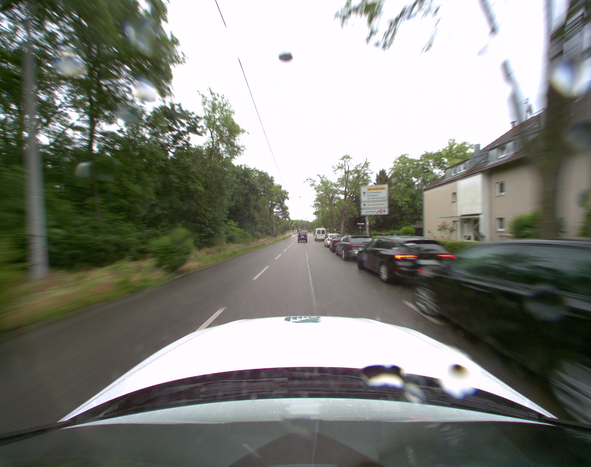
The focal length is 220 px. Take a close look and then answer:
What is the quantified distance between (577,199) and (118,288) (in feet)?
68.7

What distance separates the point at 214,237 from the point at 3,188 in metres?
16.0

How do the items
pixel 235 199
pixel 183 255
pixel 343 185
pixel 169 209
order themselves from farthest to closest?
pixel 235 199
pixel 343 185
pixel 169 209
pixel 183 255

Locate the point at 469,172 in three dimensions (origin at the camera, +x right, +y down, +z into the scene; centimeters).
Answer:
(1468, -508, 1910)

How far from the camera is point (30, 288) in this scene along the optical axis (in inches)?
151

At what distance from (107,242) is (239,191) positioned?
29269 mm

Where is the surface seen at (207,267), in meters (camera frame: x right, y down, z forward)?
(-4.85, 1.84, 11.61)

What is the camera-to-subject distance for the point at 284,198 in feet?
246

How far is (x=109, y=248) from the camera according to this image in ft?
40.7

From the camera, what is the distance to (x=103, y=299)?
5532 mm

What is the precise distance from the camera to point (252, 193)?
4295cm

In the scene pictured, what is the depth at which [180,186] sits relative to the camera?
1855 cm

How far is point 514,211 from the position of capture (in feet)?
50.9

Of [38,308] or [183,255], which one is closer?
[38,308]

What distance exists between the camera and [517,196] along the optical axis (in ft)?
50.1

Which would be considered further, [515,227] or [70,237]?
[515,227]

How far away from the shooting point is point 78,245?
10960 mm

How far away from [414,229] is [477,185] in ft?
33.0

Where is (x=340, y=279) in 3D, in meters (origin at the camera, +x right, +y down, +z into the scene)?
(1.32, 1.51, 7.13)

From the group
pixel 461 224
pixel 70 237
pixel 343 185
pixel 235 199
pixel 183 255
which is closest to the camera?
pixel 183 255

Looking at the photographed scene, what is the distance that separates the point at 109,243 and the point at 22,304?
10.3 metres

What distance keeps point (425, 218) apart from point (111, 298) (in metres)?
28.8
